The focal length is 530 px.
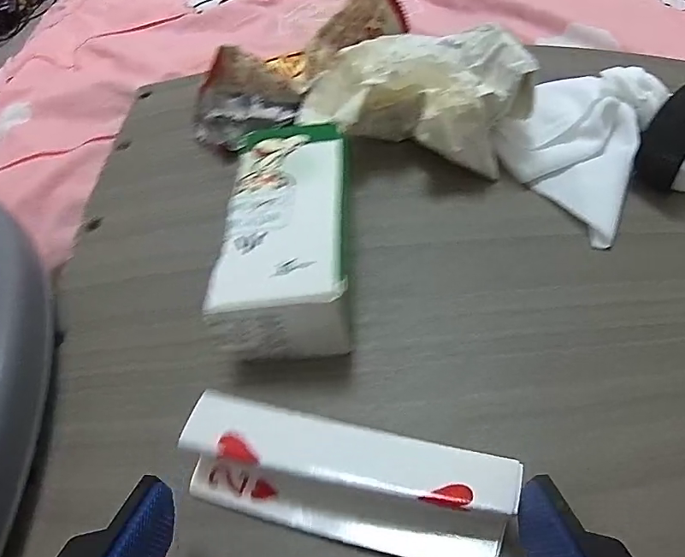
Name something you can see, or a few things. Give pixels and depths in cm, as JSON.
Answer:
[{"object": "table", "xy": [599, 333], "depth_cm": 15.4}, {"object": "folded playing card", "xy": [351, 482], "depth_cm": 12.3}]

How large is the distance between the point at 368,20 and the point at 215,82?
0.265 feet

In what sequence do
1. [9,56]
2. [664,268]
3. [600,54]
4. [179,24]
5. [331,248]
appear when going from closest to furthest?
1. [331,248]
2. [664,268]
3. [600,54]
4. [179,24]
5. [9,56]

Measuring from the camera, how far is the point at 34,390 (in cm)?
14.8

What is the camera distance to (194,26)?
0.51 metres

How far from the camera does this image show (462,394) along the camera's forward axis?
0.479 ft

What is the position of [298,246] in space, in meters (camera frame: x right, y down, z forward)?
(-0.013, -0.009, 0.149)

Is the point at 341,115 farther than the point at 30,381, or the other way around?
the point at 341,115

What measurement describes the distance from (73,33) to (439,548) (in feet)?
2.56

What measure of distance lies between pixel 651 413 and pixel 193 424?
13.4cm

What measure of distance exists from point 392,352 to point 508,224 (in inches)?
2.70

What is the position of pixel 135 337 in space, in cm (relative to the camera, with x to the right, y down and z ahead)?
(-7.2, 1.9, 17.2)

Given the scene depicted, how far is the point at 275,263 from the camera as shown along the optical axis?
0.480 feet

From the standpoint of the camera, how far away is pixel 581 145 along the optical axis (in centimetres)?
20.4

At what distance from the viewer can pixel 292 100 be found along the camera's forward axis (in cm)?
22.7

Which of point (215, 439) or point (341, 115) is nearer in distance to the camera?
point (215, 439)

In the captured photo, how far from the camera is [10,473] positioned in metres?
0.13

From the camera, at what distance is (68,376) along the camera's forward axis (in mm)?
165
